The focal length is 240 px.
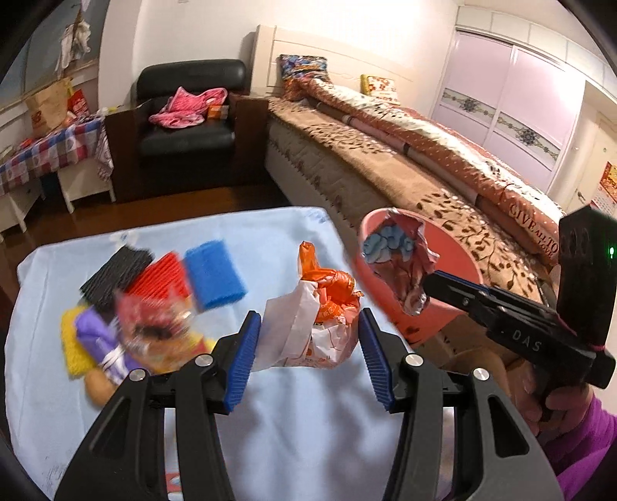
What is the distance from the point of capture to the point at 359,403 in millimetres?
188

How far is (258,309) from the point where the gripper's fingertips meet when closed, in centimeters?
13.2

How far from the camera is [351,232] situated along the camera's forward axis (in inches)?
29.15

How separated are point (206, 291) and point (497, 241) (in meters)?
0.601

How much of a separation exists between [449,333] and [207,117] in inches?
62.99

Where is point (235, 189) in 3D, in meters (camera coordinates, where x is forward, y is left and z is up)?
(1.301, 0.432, 0.378)

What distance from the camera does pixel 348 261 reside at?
0.331 metres

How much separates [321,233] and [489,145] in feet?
8.967

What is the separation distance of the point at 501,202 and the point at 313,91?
1205 mm

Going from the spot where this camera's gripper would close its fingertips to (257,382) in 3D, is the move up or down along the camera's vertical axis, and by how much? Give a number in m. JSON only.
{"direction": "down", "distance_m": 0.082}

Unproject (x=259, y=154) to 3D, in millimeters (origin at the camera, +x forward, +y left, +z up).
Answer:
(1247, 284, 569)

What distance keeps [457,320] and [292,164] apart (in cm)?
91.2

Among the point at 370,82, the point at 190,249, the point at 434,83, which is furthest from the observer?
the point at 434,83

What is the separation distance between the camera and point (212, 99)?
1172 mm

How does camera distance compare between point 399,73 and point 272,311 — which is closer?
point 272,311

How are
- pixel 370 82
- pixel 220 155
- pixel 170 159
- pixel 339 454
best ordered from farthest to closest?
pixel 370 82, pixel 220 155, pixel 170 159, pixel 339 454

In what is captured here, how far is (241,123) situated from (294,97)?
19.46 inches

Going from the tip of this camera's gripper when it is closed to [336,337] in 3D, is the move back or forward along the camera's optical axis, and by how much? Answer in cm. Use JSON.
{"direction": "back", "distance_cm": 1.9}

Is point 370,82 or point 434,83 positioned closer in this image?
point 370,82

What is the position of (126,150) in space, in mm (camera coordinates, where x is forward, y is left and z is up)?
(854, 929, 531)

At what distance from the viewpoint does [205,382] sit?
65 mm

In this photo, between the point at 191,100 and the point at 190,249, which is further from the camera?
the point at 191,100

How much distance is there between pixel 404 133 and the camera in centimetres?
73.4

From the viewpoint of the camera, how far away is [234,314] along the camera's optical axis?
237mm

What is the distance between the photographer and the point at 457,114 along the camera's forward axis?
2.079 m

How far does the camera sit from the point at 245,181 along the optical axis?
52.05 inches

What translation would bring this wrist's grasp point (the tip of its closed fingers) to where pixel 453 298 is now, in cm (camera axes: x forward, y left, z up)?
(1.7, -10.4, 0.3)
